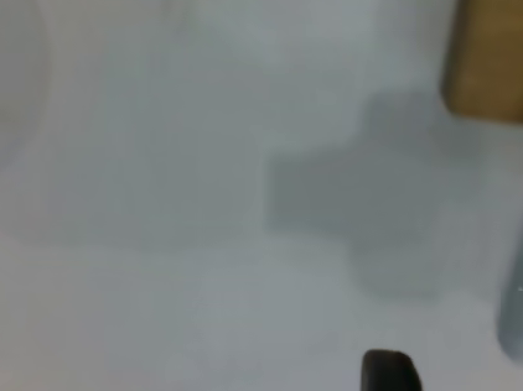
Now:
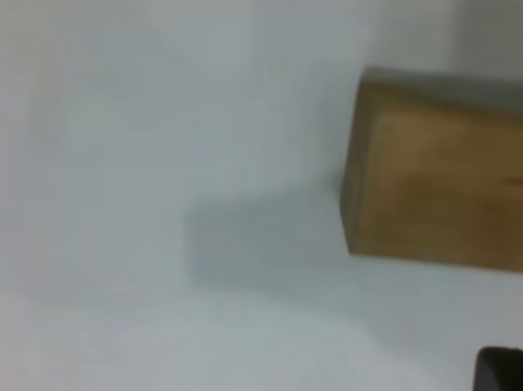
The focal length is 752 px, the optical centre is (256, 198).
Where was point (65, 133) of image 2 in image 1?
[181, 31]
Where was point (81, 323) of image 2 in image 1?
[192, 212]
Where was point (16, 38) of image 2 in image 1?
out of view
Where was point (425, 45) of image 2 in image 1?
out of view
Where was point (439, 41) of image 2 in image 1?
out of view
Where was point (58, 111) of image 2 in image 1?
[176, 11]
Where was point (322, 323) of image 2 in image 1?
[414, 213]
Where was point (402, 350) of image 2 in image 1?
[490, 240]
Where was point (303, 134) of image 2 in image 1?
[398, 27]
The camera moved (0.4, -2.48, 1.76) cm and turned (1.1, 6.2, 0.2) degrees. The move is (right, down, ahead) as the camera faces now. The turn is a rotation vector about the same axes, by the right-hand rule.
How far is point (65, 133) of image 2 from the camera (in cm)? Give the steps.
Match in image 1: (181, 31)
Lens distortion: small
With the camera's turn undone = (181, 31) rotated by (-1.1, -6.2, -0.2) degrees = (98, 44)
Disparity in y = 44 - 133 = -89 px
Pixels from centre = 44 - 198 = -154 px
Depth = (focal length * move down - pixels from centre * move ahead) / disparity = (752 * (-2.48) - (-154) * 1.76) / (-89) = (-1864.96 - (-271.04)) / (-89) = -1593.92 / (-89) = 17.9 cm
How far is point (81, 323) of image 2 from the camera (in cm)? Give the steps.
Match in image 1: (192, 212)
Lens distortion: small
With the camera's turn undone = (192, 212) rotated by (-1.1, -6.2, -0.2) degrees = (109, 227)
Disparity in y = 227 - 323 = -96 px
Pixels from centre = 227 - 198 = 29 px
Depth = (focal length * move down - pixels from centre * move ahead) / disparity = (752 * (-2.48) - 29 * 1.76) / (-96) = (-1864.96 - 51.04) / (-96) = -1916 / (-96) = 20.0 cm
